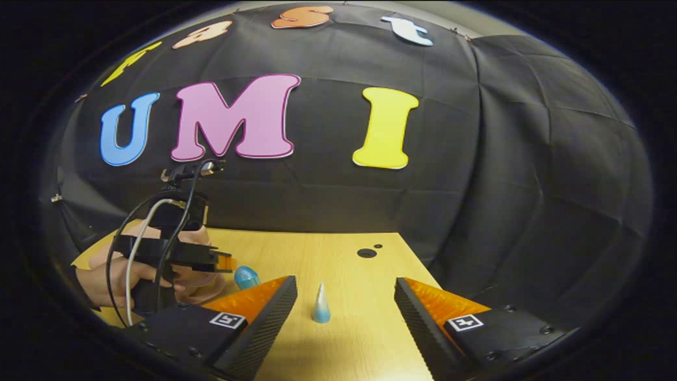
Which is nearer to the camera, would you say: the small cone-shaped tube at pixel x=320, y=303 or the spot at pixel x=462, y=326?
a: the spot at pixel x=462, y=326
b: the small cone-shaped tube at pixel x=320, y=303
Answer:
a
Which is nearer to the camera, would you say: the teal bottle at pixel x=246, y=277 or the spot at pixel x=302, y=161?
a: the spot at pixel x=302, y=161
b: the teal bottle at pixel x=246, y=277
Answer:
b
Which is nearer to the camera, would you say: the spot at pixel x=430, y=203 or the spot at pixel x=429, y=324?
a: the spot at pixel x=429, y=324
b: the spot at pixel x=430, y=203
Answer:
a
